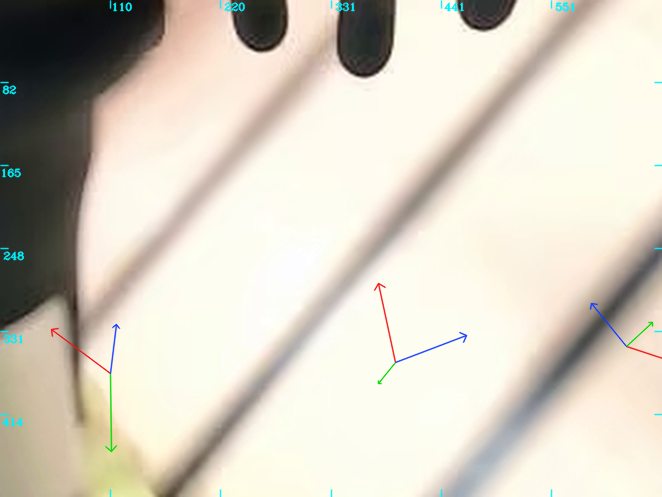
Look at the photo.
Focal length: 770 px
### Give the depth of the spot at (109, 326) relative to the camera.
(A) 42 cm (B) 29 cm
(B) 29 cm

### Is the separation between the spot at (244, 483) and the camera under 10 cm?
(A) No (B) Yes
(A) No

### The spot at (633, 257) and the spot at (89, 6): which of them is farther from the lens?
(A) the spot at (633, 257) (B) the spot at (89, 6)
(A) the spot at (633, 257)

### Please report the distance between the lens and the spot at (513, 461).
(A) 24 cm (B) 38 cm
(A) 24 cm

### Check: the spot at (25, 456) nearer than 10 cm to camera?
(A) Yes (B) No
(A) Yes

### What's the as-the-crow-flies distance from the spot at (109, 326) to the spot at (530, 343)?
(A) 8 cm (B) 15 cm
(B) 15 cm

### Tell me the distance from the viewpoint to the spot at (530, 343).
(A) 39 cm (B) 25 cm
(B) 25 cm

